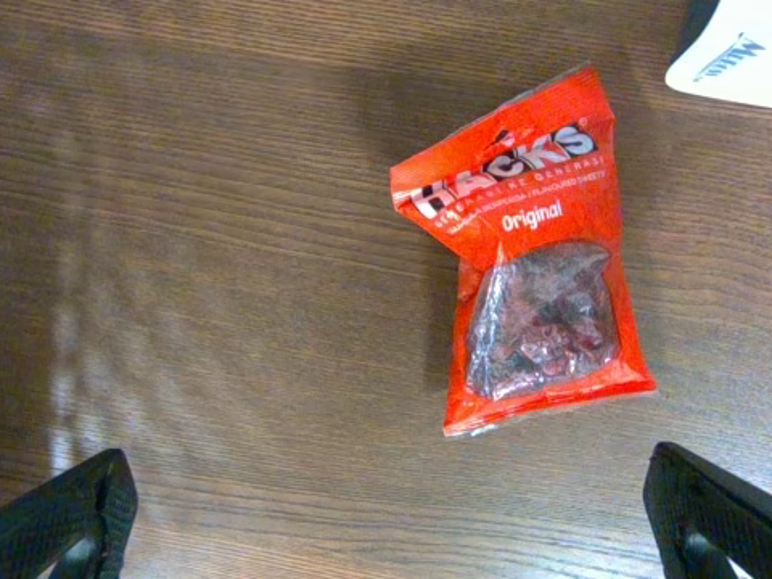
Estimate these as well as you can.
[request] What lateral correction lines the TCP up with the red bag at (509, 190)?
[reply] right by 5.0cm
[request] What vertical offset, in the gripper frame, lies between the red bag and the gripper's approach axis?
[reply] up by 1.2cm
[request] Determine if the end effector, advanced 9cm along its pointing direction, would still be short of the red bag.
[reply] yes
